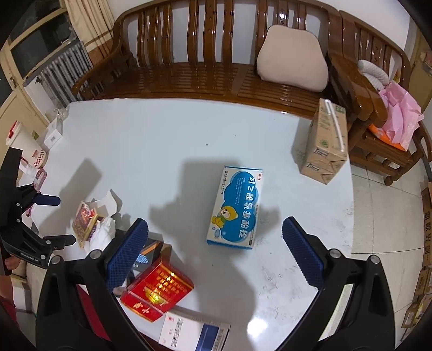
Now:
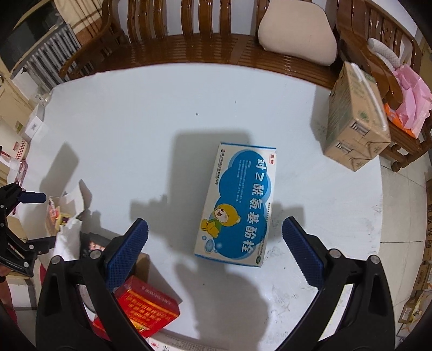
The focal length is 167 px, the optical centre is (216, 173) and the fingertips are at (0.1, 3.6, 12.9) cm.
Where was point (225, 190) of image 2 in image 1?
[227, 197]
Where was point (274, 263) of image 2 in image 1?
[263, 249]
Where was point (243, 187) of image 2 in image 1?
[240, 195]
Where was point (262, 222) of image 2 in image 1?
[252, 217]
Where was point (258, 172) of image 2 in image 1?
[250, 186]
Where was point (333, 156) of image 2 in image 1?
[307, 174]
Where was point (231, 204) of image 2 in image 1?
[232, 206]
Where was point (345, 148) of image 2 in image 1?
[315, 167]
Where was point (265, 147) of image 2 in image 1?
[254, 169]
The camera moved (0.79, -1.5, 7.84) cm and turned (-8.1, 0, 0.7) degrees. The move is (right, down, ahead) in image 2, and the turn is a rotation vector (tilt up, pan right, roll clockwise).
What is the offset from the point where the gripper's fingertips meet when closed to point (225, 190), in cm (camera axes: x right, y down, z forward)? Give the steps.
Match in image 1: (227, 197)
Lens distortion: small
Corrected for the turn = (227, 197) rotated by (8.1, 0, -0.7) degrees = (227, 173)
Parallax in y = 173 - 190 = -17 px
Pixels from centre = 173 - 173 = 0 px
Depth = (focal length * move down - pixels from centre * move ahead) / parallax = (167 * (-1.5) - 0 * 7.84) / (-17) = (-250.5 - 0) / (-17) = -250.5 / (-17) = 14.7 cm
Right of the camera = (x - centre x) * depth / focal length = (225 - 216) * 14.7 / 167 = 0.8 cm
Down from the camera = (y - centre y) * depth / focal length = (190 - 173) * 14.7 / 167 = 1.5 cm
Offset = (right, down, depth) - fingertips = (0.8, 1.5, 14.7) - (0.1, 3.6, 12.9) = (0.7, -2.1, 1.8) cm
Would closing now pinch that exact spot? no
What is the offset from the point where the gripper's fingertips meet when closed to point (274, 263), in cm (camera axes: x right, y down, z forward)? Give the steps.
Match in image 1: (263, 249)
Lens distortion: too large to triangulate
Depth by eye ≈ 13.8 cm
Right of the camera ≈ 5.7 cm
Down from the camera ≈ 8.8 cm
Offset = (right, down, depth) - fingertips = (5.7, 8.8, 13.8) - (0.1, 3.6, 12.9) = (5.6, 5.2, 0.9) cm
Would closing now pinch that exact spot? no
